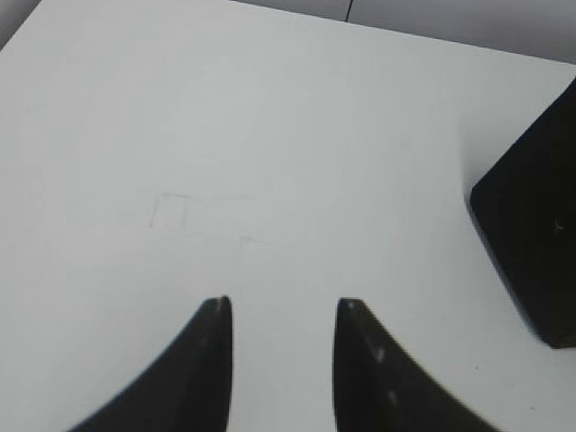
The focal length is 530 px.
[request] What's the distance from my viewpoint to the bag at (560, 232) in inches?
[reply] 15.2 inches
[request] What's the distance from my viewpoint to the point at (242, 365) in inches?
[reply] 14.6 inches
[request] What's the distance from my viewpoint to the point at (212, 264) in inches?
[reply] 16.6 inches
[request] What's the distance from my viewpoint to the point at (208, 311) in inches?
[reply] 4.3 inches
